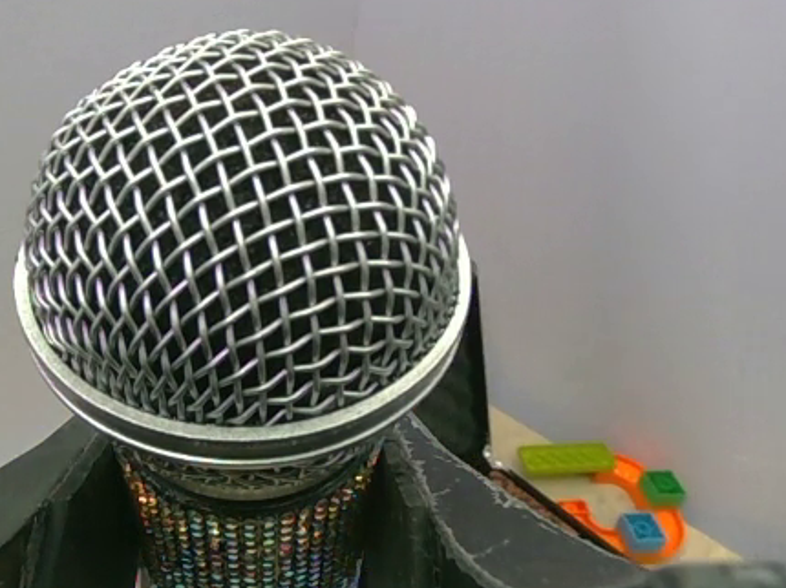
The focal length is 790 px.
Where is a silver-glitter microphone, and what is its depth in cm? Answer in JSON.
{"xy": [244, 278], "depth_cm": 7.8}
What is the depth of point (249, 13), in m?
0.72
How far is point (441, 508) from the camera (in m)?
0.09
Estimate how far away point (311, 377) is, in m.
0.08
